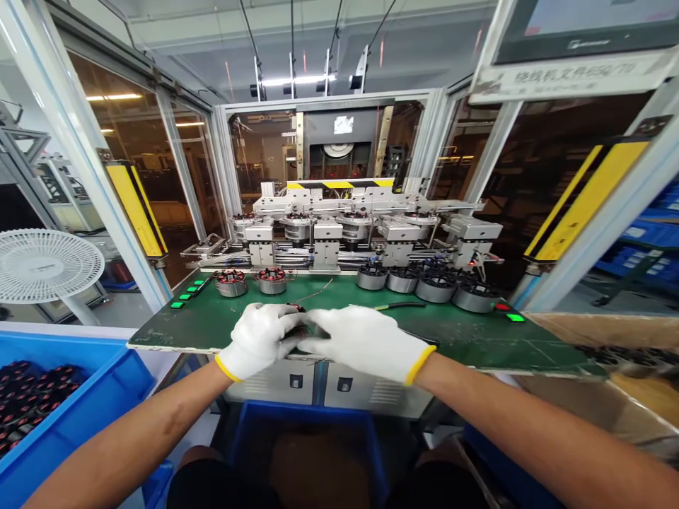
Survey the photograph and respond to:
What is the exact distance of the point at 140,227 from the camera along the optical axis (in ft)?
1.25

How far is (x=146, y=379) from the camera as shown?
1.238 ft

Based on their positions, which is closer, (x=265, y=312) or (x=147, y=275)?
(x=265, y=312)

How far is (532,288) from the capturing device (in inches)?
23.72

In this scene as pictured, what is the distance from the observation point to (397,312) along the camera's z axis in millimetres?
480

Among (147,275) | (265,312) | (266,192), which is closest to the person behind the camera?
(265,312)

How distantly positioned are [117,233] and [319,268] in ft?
1.57

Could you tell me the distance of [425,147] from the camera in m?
1.07

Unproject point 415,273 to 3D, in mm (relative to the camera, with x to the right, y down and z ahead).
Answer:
(158, 57, 550)

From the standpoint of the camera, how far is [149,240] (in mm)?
400

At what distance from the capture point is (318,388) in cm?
79.9

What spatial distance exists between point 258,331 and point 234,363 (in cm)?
6.4

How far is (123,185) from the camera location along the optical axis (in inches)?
12.75

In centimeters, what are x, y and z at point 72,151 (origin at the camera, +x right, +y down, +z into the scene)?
(-45.4, -23.7, 27.4)

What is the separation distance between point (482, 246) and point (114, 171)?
2.476ft

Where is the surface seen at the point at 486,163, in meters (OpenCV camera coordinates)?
(0.422, -0.367, 0.809)

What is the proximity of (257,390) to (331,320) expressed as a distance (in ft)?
2.82

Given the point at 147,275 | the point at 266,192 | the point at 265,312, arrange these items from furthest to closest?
the point at 266,192 > the point at 147,275 > the point at 265,312

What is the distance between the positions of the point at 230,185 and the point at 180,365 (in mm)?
1021

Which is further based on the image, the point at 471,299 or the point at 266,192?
the point at 266,192

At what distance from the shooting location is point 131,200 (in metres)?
0.34

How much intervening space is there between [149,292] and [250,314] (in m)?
0.39
